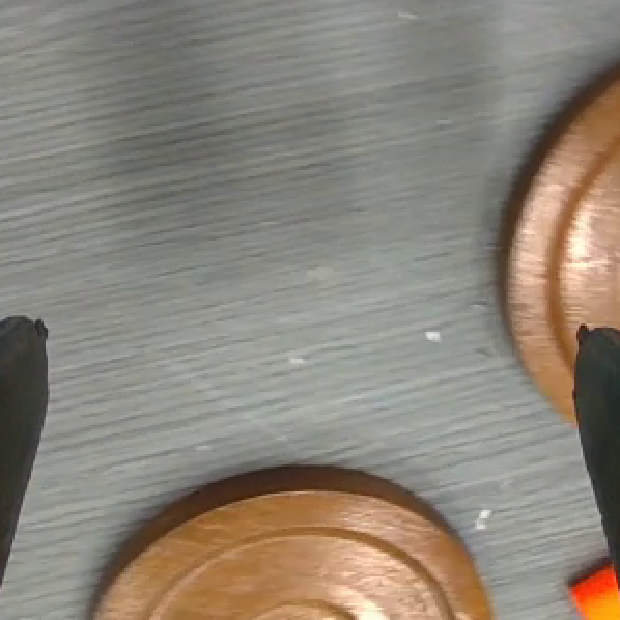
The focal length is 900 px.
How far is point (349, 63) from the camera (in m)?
0.201
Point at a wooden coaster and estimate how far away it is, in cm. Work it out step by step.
Pixel: (289, 612)
Opposite edges: (100, 598), (486, 598)
Apparent size = 486 - 100 = 386 px
Real size ≈ 10.1 cm
Distance = focal length · real size / apparent size = 900 · 10.1 / 386 = 23.5 cm
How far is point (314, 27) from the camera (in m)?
0.198
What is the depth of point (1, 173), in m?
0.198
